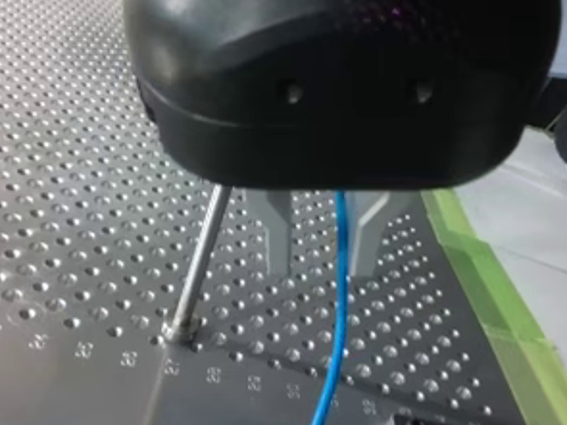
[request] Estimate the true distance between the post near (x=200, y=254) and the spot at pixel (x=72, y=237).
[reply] about 10.1 cm
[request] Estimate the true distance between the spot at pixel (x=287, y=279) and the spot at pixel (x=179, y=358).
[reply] about 10.1 cm
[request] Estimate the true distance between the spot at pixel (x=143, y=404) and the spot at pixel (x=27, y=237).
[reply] about 12.3 cm
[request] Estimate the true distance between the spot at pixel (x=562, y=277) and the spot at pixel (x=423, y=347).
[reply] about 21.2 cm
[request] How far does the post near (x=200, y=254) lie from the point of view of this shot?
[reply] about 26.4 cm
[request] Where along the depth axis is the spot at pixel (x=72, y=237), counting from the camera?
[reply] about 32.5 cm
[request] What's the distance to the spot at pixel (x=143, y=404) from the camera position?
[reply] about 24.7 cm
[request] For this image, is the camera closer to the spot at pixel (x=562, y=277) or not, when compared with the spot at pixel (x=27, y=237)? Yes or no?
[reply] no
